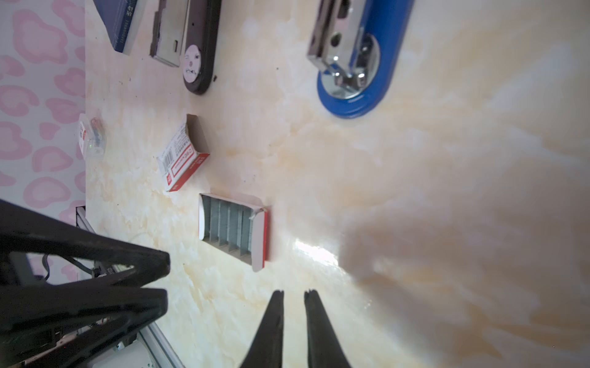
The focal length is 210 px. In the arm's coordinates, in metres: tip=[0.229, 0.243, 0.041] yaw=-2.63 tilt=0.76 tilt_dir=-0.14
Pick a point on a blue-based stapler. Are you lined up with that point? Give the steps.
Blue-based stapler: pixel (357, 37)
Where the gripper would land if it went straight down: (325, 273)
Error right in the image ≈ 0.026 m
Error up in the image ≈ 0.106 m
Image right, in the arm's axes = (cos(yaw), sin(yaw)) = (cos(-2.63), sin(-2.63)) = (-0.872, -0.490)
Image up, in the arm's axes = (-sin(yaw), cos(yaw)) = (0.490, -0.872)
Move = error right × image right + error up × image up = 0.026 × (-0.872, -0.490) + 0.106 × (0.490, -0.872) = (0.029, -0.105) m
Target = tip + move = (0.229, 0.243) + (0.029, -0.105) = (0.258, 0.138) m
Distance to move = √(0.029² + (-0.105)²) = 0.109 m
Lined up (within 0.02 m)? 0.109 ≥ 0.02, so no
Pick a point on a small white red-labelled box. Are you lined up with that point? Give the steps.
Small white red-labelled box: pixel (185, 154)
Where the gripper would land if it went straight down: (325, 273)
Error right in the image ≈ -0.133 m
Error up in the image ≈ 0.072 m
Image right, in the arm's axes = (cos(yaw), sin(yaw)) = (cos(-2.63), sin(-2.63)) = (-0.872, -0.490)
Image up, in the arm's axes = (-sin(yaw), cos(yaw)) = (0.490, -0.872)
Move = error right × image right + error up × image up = -0.133 × (-0.872, -0.490) + 0.072 × (0.490, -0.872) = (0.151, 0.002) m
Target = tip + move = (0.229, 0.243) + (0.151, 0.002) = (0.380, 0.245) m
Distance to move = √(0.151² + 0.002²) = 0.151 m
Lined up (within 0.02 m)? 0.151 ≥ 0.02, so no
